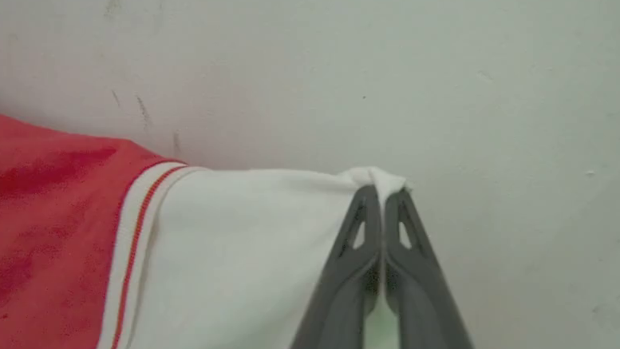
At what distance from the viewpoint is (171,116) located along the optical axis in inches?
7.60

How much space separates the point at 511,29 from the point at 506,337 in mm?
164

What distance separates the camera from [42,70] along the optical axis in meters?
0.208

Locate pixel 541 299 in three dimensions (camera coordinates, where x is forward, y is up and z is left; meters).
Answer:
(0.178, -0.061, -0.111)

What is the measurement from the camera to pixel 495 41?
129 mm

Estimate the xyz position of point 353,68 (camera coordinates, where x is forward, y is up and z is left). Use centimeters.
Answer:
(15.4, 4.2, -1.7)

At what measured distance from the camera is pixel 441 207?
0.164m

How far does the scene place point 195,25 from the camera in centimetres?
17.3

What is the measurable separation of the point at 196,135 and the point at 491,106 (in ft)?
0.427

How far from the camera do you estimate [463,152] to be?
150 millimetres

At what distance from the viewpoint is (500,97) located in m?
0.136

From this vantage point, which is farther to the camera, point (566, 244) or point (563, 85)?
point (566, 244)

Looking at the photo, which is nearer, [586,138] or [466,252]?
[586,138]

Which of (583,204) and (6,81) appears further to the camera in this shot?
(6,81)

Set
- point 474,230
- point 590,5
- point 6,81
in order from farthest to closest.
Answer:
point 6,81, point 474,230, point 590,5

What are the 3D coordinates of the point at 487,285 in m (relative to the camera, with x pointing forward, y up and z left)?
(0.182, -0.054, -0.085)

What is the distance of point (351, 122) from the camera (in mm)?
163

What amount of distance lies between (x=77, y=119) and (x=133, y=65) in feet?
0.145

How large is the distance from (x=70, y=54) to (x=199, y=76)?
67 mm

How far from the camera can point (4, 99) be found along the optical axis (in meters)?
0.219

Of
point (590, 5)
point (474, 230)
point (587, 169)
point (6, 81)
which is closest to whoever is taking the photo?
point (590, 5)

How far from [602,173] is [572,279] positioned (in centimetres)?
5.8

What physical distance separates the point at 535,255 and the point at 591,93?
7.7 centimetres
